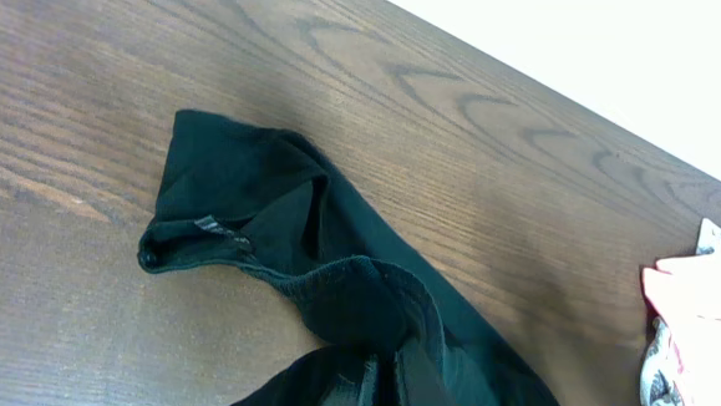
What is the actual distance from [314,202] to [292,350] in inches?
5.03

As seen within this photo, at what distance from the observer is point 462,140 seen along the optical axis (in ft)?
1.550

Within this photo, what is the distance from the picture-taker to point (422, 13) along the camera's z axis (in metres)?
0.503

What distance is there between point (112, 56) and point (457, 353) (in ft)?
1.315

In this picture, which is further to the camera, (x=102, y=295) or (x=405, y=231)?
(x=405, y=231)

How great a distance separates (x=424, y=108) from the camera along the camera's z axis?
46.2 cm

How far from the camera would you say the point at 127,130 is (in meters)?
0.328

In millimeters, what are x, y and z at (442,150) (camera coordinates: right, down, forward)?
(93, -60, 455)

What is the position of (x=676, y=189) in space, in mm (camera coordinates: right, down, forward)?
(519, -22, 633)

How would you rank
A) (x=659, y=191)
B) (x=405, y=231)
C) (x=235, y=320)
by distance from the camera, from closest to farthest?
(x=235, y=320), (x=405, y=231), (x=659, y=191)

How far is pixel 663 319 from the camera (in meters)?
0.485

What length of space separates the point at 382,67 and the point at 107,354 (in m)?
0.368

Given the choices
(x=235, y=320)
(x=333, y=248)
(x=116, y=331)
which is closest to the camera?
(x=116, y=331)

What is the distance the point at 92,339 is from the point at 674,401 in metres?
0.602

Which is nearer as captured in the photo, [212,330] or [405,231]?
[212,330]

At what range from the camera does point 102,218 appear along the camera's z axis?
302mm

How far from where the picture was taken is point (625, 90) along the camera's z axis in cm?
55.7

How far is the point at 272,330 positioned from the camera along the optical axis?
324 mm

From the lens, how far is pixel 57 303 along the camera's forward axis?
27.6cm

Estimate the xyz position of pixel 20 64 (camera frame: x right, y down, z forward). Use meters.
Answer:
(-0.253, -0.103, 0.313)

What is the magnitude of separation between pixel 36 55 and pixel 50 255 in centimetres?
15.7

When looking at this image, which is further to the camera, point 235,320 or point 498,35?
point 498,35

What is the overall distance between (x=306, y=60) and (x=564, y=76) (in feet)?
1.213
